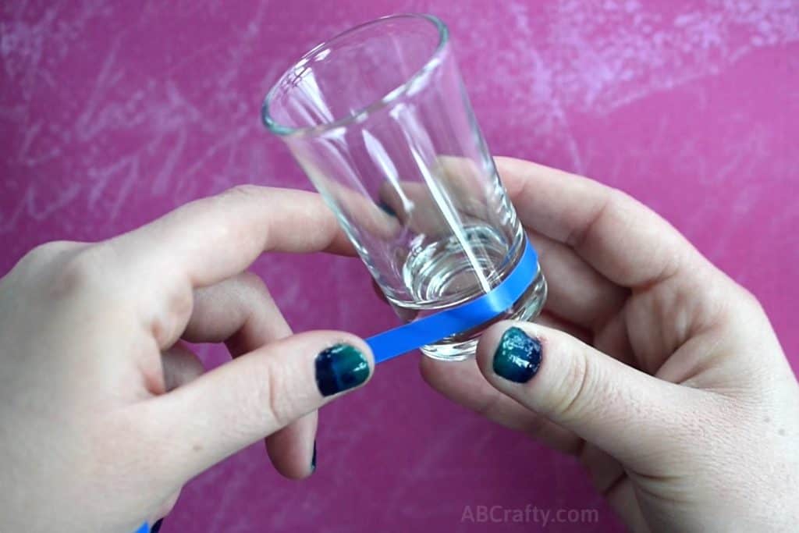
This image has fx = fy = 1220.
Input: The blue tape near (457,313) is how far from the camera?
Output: 28.3 cm
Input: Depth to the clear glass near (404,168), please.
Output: 27.0 cm
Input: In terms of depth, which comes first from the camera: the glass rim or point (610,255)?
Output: the glass rim
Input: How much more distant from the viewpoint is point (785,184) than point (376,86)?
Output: 8.8 cm
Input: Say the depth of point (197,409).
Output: 25.9 cm
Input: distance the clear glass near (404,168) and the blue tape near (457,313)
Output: 3.7 cm
